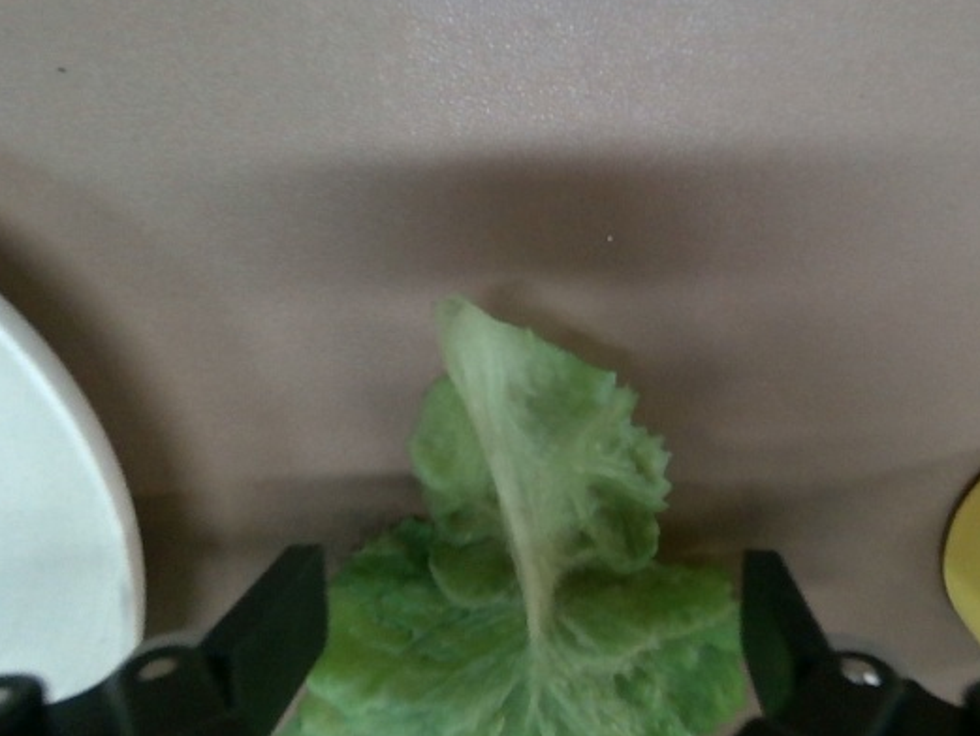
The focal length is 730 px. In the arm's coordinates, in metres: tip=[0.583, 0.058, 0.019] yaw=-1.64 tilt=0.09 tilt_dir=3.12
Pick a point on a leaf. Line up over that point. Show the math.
Leaf: pixel (516, 622)
Where the gripper would land: (542, 558)
Error right in the picture ≈ -0.007 m
Error up in the picture ≈ -0.022 m
Picture right, in the arm's axes = (cos(yaw), sin(yaw)) = (cos(-1.64), sin(-1.64)) = (-0.069, -0.998)
Picture up, in the arm's axes = (-sin(yaw), cos(yaw)) = (0.998, -0.069)
Move = error right × picture right + error up × picture up = -0.007 × (-0.069, -0.998) + (-0.022) × (0.998, -0.069) = (-0.021, 0.009) m
Goal = tip + move = (0.583, 0.058) + (-0.021, 0.009) = (0.562, 0.067) m
Length of the move = √((-0.021)² + 0.009²) = 0.023 m
Lined up already (within 0.02 m)? 0.023 ≥ 0.02, so no
